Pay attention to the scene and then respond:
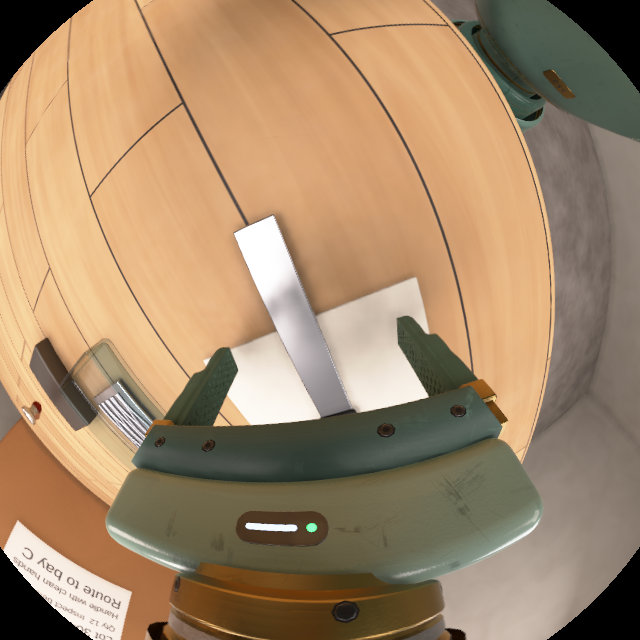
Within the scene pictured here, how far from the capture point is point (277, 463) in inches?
1.98

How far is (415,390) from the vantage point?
0.635ft

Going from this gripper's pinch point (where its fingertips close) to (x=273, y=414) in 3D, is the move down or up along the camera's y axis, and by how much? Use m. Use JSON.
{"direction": "down", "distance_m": 0.069}

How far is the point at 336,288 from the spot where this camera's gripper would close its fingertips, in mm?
42

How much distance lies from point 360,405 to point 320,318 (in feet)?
0.298

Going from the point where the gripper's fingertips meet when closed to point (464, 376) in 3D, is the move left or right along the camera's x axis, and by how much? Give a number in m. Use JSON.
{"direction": "right", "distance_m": 0.062}

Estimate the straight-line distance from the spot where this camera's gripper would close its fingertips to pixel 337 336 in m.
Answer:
0.026

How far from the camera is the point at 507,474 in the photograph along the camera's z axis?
31 mm

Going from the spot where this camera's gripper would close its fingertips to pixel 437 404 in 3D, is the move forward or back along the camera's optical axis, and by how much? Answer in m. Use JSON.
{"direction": "back", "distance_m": 0.094}

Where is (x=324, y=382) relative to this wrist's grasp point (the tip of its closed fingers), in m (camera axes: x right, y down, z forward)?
(0.008, 0.033, 0.032)

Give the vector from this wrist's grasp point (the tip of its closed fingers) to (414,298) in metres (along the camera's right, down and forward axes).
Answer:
(0.073, -0.032, 0.009)

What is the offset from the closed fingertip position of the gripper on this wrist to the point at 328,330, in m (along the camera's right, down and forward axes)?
(0.011, -0.009, 0.017)

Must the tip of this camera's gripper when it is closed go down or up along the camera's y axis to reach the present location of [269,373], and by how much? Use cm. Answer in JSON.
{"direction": "down", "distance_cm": 2.6}

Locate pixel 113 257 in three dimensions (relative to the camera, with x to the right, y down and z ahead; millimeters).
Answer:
(-178, -54, 144)

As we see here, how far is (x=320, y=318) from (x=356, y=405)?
89 millimetres

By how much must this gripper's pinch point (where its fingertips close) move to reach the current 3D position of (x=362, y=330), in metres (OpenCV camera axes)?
(0.035, -0.009, 0.018)

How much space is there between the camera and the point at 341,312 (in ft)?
0.538

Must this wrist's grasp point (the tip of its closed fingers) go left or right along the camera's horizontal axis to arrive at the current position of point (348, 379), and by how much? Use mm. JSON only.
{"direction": "right", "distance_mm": 28}

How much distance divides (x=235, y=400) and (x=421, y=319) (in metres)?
0.171

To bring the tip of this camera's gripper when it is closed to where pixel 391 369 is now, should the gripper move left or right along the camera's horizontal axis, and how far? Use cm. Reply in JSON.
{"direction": "right", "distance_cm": 6.3}
